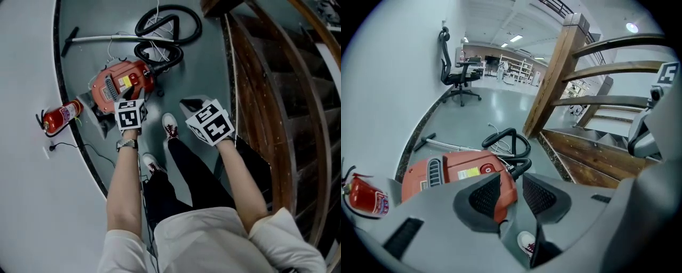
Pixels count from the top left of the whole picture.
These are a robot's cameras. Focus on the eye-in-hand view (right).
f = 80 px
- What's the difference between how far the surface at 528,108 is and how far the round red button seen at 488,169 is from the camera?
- 1.52 metres
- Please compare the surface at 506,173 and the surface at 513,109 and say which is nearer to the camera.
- the surface at 506,173
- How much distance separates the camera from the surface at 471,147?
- 0.68 metres
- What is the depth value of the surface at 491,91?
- 2.01 metres
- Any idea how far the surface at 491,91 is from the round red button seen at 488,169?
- 2.29 metres
